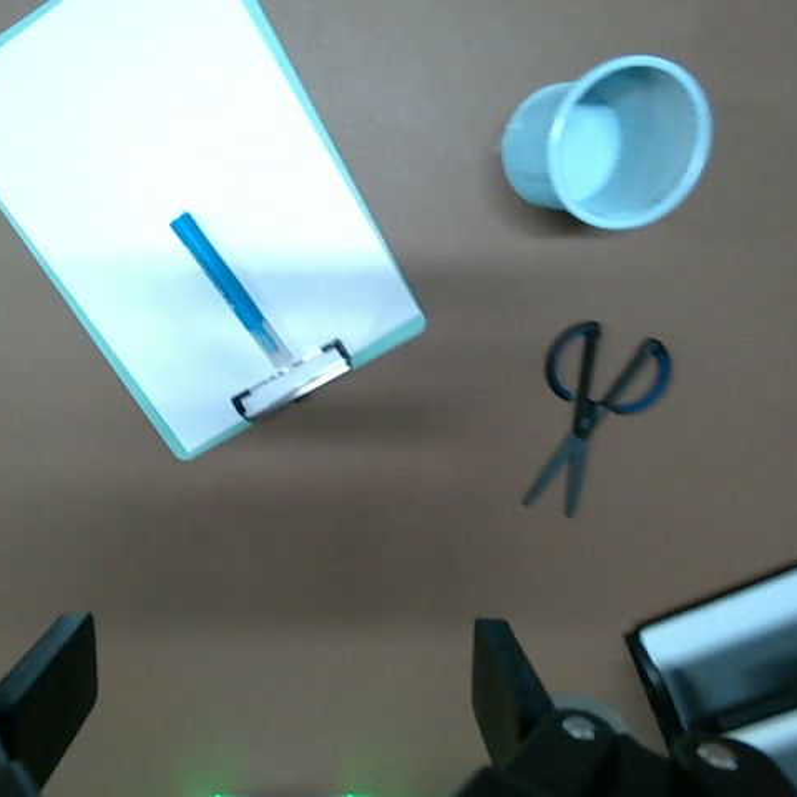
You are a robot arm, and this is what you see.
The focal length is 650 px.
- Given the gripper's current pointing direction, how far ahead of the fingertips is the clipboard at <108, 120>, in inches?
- ~11.6 inches
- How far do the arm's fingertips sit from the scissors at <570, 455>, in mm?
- ~410 millimeters
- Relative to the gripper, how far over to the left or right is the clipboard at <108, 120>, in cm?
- 13.7 centimeters left
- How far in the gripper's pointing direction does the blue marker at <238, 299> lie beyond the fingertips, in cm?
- ~30.9 centimeters
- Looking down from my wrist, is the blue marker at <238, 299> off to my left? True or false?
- true
